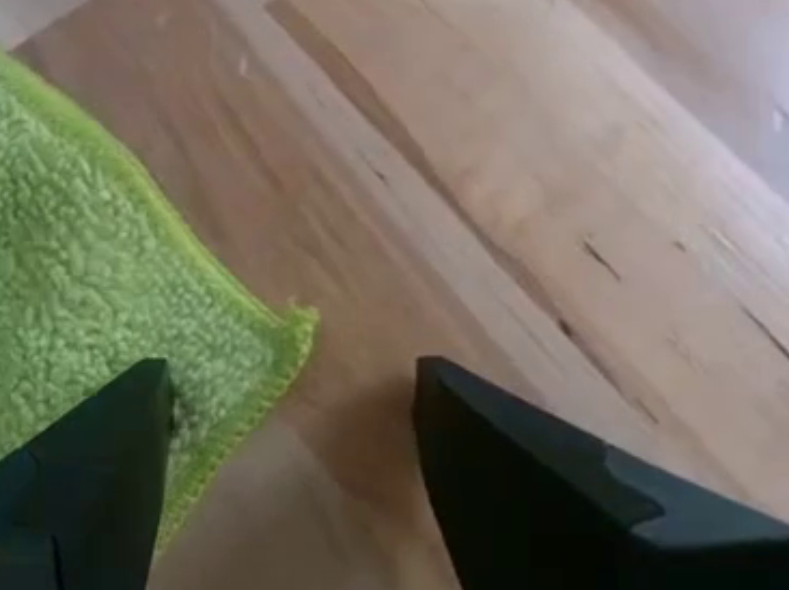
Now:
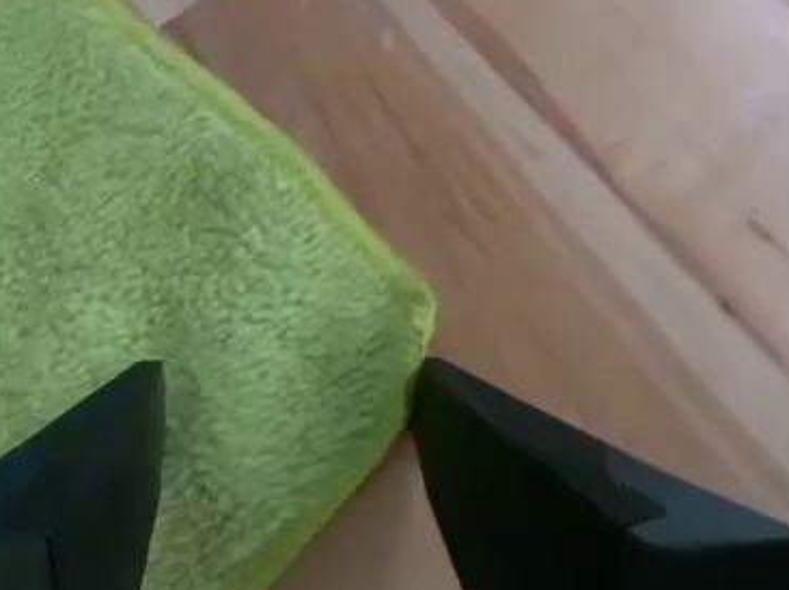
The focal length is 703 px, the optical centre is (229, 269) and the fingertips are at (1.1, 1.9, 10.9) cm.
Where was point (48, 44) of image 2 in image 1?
out of view
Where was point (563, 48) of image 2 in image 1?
[412, 77]
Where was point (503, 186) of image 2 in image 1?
[352, 207]
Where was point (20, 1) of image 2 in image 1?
out of view
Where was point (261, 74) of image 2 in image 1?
[115, 97]
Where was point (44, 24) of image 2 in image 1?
out of view
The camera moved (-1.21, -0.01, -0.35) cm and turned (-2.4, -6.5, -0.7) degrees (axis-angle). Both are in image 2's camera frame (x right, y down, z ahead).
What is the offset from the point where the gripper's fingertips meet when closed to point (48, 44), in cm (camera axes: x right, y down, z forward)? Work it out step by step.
Match in image 1: out of view, so can't triangulate
Depth ~ 13.3 cm
Right of the camera = (x - centre x) * depth / focal length = (48 - 229) * 13.3 / 703 = -3.4 cm
Down from the camera = (y - centre y) * depth / focal length = (44 - 269) * 13.3 / 703 = -4.3 cm
Offset = (right, down, depth) - fingertips = (-3.4, -4.3, 13.3) - (1.1, 1.9, 10.9) = (-4.5, -6.2, 2.4) cm
Between the fingers? no
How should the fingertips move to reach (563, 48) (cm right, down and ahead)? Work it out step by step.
Match in image 1: (412, 77)
Lens distortion: small
Corrected for the turn = (412, 77) rotated by (2.4, 6.5, 0.7) degrees = (506, 40)
Parallax in x = 506 - 563 = -57 px
Pixels from centre = 506 - 229 = 277 px
Depth = (focal length * move right - pixels from centre * move ahead) / parallax = (703 * (-1.21) - 277 * (-0.35)) / (-57) = (-850.63 - (-96.95)) / (-57) = -753.68 / (-57) = 13.2 cm
Right of the camera = (x - centre x) * depth / focal length = (563 - 229) * 13.2 / 703 = 6.3 cm
Down from the camera = (y - centre y) * depth / focal length = (48 - 269) * 13.2 / 703 = -4.1 cm
Offset = (right, down, depth) - fingertips = (6.3, -4.1, 13.2) - (1.1, 1.9, 10.9) = (5.2, -6.0, 2.3) cm
Between the fingers? no
